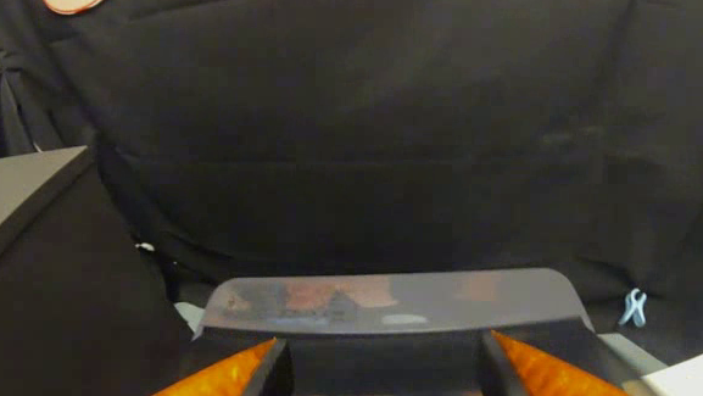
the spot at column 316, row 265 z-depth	106.3 centimeters
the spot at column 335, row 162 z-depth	83.8 centimeters
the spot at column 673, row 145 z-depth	67.6 centimeters
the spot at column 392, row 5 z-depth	61.1 centimeters
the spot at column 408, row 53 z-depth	66.5 centimeters
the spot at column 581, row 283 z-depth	97.0 centimeters
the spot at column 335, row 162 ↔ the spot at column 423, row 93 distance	25.1 centimeters
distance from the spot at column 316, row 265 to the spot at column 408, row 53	67.2 centimeters
